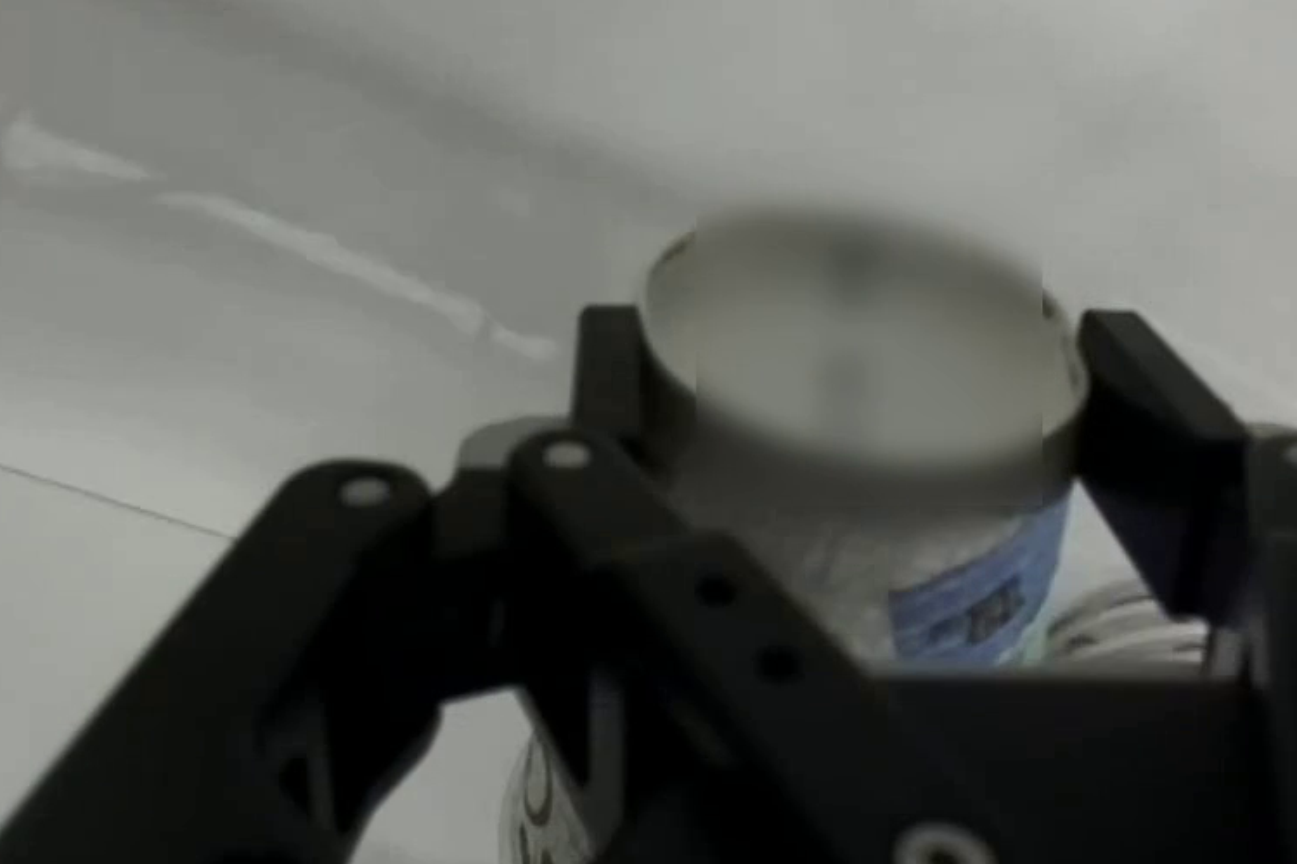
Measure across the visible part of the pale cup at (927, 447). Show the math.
True span ~ 4.9 cm
Edge pixels: (677, 408), (1072, 471)
Span in the image = sqrt((1072 - 677)**2 + (471 - 408)**2) = 400 px
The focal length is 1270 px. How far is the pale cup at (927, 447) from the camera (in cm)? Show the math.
Depth = focal length * true span / span in the image = 1270 * 4.9 / 400 = 15.6 cm
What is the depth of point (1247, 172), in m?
0.28
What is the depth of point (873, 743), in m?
0.08
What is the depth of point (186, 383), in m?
0.34
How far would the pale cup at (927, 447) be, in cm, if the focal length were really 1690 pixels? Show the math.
Depth = focal length * true span / span in the image = 1690 * 4.9 / 400 = 20.7 cm
